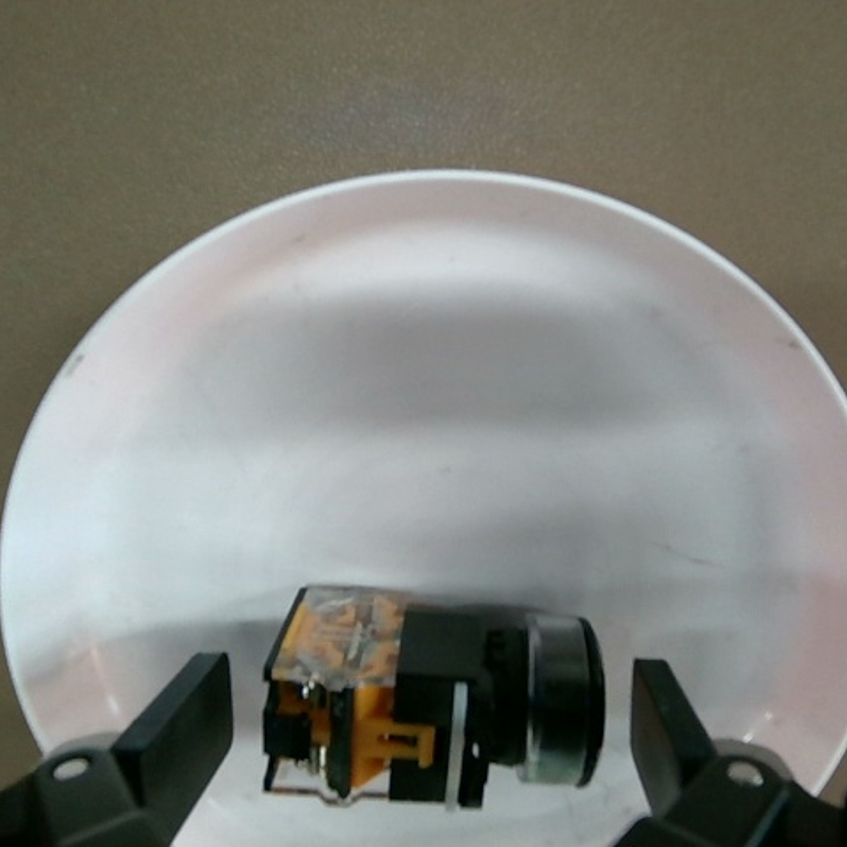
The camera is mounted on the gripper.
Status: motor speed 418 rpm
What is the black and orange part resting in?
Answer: It is resting in a round white dish.
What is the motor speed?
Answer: The motor speed is 418 rpm.
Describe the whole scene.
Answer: A round white dish with a few scuff marks sits on a plain brown surface. Near its lower edge lies a black and orange part with a clear cover and a silvery ring. Two black gripper fingers reach in from the bottom corners.
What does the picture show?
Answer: A black and orange electrical-looking part lies in a white dish between two black gripper fingers.
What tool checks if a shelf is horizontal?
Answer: A spirit level
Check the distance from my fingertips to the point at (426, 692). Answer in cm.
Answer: 3.7 cm.
